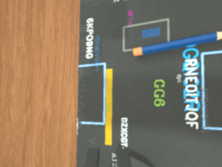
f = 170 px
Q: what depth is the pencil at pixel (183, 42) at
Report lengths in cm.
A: Approx. 20.7 centimeters
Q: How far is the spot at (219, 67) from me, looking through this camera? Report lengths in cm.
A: Approx. 19.7 centimeters
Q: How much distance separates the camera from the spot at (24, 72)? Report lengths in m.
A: Approx. 1.249 meters
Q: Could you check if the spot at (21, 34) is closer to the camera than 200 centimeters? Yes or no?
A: Yes
